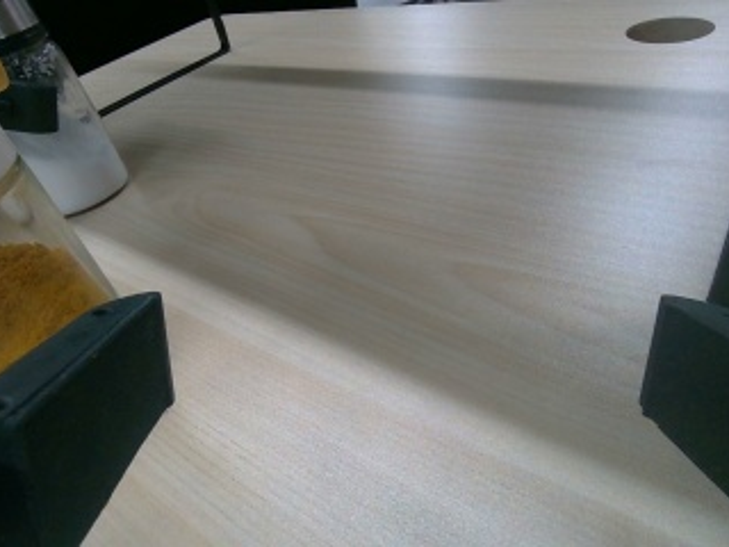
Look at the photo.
larger camera distance point (445, 254) or point (550, 352) ... Point (445, 254).
camera depth of point (310, 238) ... 10in.
3D dist point (206, 183) to point (550, 352) ... 9in.
distance camera to point (206, 183) ... 12in.
closer: point (723, 74) or point (470, 352) ... Point (470, 352).
sensor-to-point (178, 441) distance ... 7in.
point-to-point distance point (445, 254)–point (310, 238) ... 3in.
